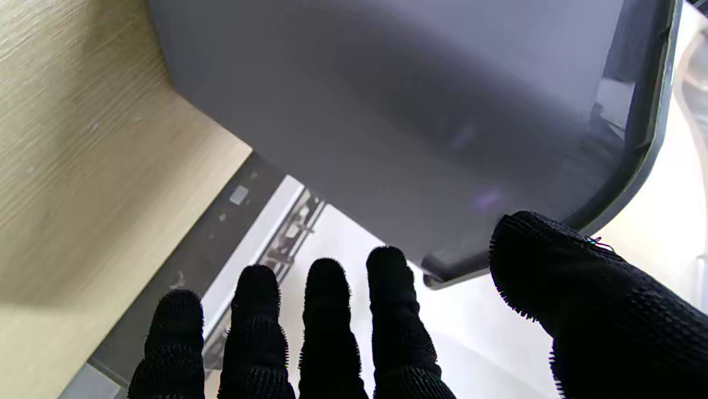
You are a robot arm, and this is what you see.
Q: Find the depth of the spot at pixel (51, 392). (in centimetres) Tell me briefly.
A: 36.7 cm from the camera.
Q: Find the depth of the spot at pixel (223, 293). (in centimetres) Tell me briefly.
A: 46.2 cm from the camera.
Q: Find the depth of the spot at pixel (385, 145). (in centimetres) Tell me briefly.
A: 18.4 cm from the camera.
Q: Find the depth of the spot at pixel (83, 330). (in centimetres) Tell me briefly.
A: 35.7 cm from the camera.
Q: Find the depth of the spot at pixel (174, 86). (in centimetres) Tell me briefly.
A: 26.9 cm from the camera.
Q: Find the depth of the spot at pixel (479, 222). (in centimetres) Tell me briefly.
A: 18.6 cm from the camera.
